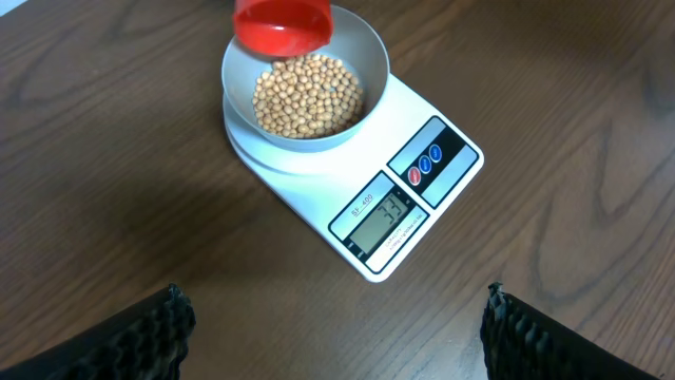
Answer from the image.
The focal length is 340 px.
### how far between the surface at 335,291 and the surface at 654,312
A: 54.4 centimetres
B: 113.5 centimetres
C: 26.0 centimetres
C: 26.0 centimetres

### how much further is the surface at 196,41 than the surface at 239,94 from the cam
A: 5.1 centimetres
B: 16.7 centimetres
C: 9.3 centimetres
C: 9.3 centimetres

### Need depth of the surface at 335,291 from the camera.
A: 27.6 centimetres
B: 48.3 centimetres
A: 27.6 centimetres

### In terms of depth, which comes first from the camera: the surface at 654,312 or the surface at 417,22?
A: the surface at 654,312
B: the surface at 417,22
A: the surface at 654,312

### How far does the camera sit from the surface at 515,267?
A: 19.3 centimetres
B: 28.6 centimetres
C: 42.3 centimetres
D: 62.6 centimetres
B: 28.6 centimetres

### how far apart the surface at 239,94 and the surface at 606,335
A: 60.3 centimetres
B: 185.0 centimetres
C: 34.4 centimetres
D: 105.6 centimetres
C: 34.4 centimetres

